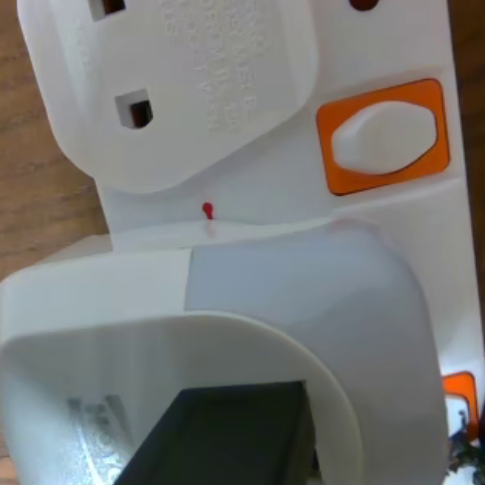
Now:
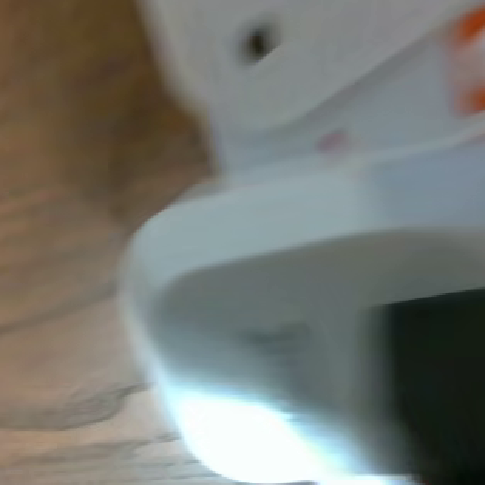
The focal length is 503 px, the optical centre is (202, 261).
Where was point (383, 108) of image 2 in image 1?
[256, 184]
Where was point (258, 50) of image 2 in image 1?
[142, 120]
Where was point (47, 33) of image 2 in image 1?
out of view
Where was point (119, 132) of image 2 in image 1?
[41, 175]
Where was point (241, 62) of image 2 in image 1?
[123, 129]
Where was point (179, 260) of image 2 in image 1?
[21, 322]
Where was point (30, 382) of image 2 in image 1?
out of view
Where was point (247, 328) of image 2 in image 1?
[78, 395]
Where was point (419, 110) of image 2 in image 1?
[289, 189]
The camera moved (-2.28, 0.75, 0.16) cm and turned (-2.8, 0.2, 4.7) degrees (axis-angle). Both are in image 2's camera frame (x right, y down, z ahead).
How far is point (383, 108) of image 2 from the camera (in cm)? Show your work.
Match in image 1: (256, 184)
Lens distortion: small
With the camera's turn undone = (256, 184) rotated by (2.8, -0.2, -4.7) degrees = (247, 155)
Shift in x = 247 - 383 = -136 px
Pixels from centre = 247 - 202 = 45 px
Depth = (focal length × move right - pixels from centre × move ahead) / shift = (503 × (-2.28) - 45 × 0.16) / (-136) = (-1146.84 - 7.2) / (-136) = -1154.04 / (-136) = 8.5 cm
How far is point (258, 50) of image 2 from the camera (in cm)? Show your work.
Match in image 1: (142, 120)
Lens distortion: small
With the camera's turn undone = (142, 120) rotated by (2.8, -0.2, -4.7) degrees = (127, 99)
Shift in x = 127 - 258 = -131 px
Pixels from centre = 127 - 202 = -75 px
Depth = (focal length × move right - pixels from centre × move ahead) / shift = (503 × (-2.28) - (-75) × 0.16) / (-131) = (-1146.84 - (-12)) / (-131) = -1134.84 / (-131) = 8.7 cm
